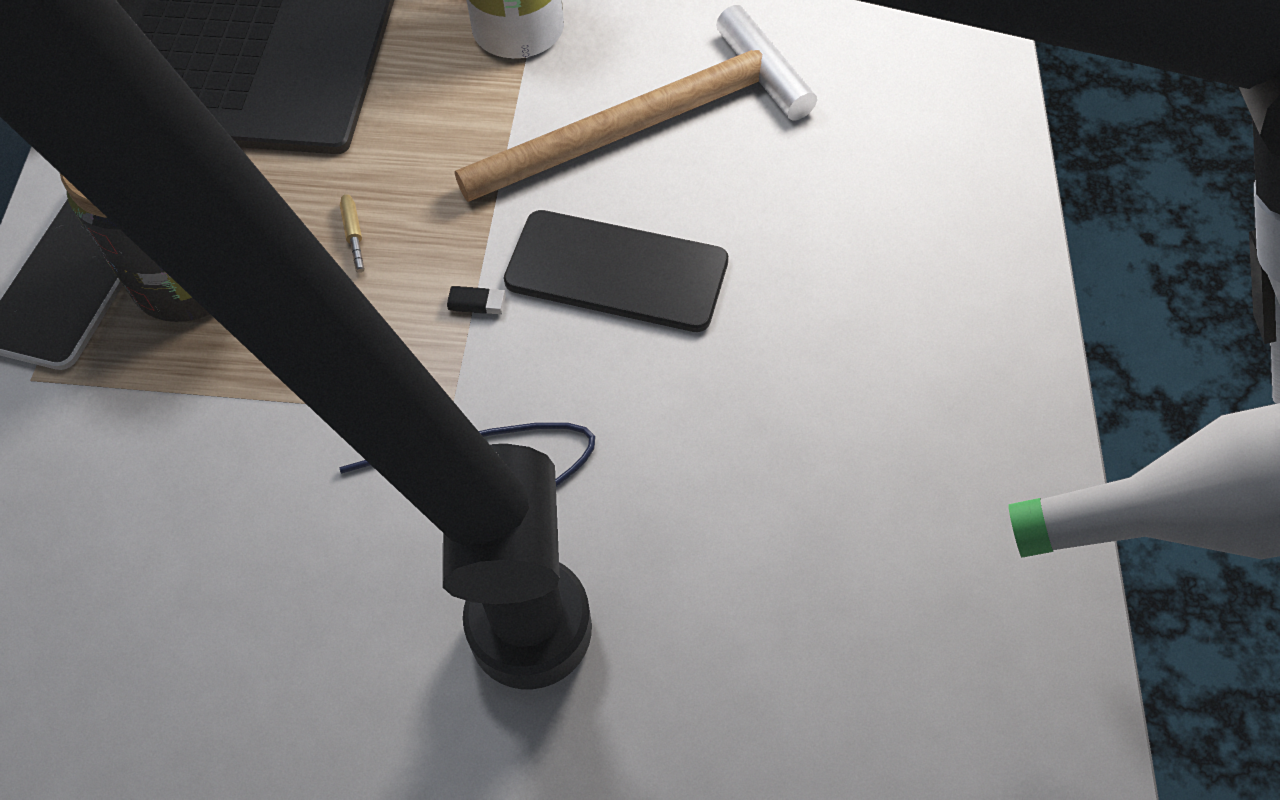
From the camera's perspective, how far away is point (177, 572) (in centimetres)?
75.7

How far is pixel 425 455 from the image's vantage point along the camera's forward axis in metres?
0.490

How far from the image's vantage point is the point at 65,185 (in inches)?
29.55

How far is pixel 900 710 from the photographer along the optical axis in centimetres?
70.4

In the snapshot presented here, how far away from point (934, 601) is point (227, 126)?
63.0 cm

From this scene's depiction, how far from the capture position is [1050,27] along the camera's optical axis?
347mm

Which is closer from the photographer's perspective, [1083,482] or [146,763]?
[146,763]

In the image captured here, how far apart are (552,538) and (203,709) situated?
277mm

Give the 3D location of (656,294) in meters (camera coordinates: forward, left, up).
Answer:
(0.847, -0.012, 0.074)

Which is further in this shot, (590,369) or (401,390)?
(590,369)

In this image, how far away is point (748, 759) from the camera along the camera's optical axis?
2.269ft

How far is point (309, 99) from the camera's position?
3.091 ft

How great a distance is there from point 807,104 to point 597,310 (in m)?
0.241

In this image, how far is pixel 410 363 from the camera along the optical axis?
0.467m

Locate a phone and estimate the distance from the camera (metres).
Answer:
(57, 296), 0.856 metres

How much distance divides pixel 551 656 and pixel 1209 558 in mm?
1290

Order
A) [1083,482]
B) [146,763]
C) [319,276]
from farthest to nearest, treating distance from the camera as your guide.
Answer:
[1083,482]
[146,763]
[319,276]

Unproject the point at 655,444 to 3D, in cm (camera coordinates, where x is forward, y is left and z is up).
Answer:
(79.6, -1.0, -2.9)
